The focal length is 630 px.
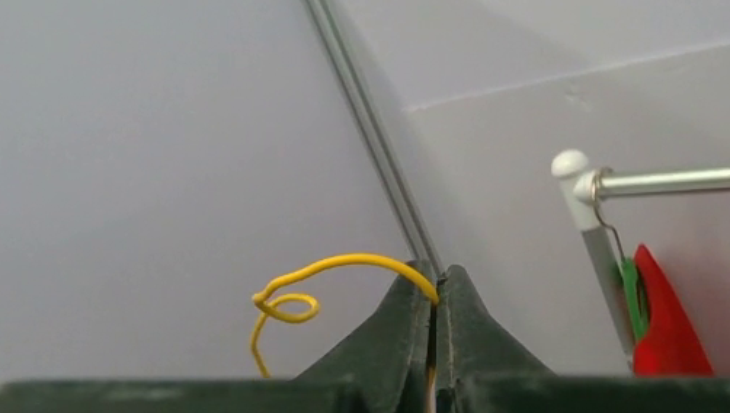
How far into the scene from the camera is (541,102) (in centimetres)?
71.6

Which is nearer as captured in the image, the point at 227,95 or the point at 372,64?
the point at 227,95

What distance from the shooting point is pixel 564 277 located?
2.668 ft

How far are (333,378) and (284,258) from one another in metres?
0.82

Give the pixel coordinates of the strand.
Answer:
(309, 272)

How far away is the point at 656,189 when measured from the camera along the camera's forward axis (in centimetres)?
42.8

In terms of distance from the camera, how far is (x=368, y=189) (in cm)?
96.9

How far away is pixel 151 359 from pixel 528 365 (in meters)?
0.78

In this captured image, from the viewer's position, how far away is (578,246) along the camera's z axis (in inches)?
30.32

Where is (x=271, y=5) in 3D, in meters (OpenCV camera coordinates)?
(-0.126, -0.278, 0.887)

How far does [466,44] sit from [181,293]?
1.542 feet

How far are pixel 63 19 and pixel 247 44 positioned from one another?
21.7 cm

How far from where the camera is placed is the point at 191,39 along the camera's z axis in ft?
2.72

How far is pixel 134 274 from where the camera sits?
2.586ft

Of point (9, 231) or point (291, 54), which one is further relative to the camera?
point (291, 54)

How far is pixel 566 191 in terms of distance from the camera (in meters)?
0.49

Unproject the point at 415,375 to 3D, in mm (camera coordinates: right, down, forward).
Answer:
(7, 22, 82)

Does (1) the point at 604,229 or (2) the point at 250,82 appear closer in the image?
(1) the point at 604,229
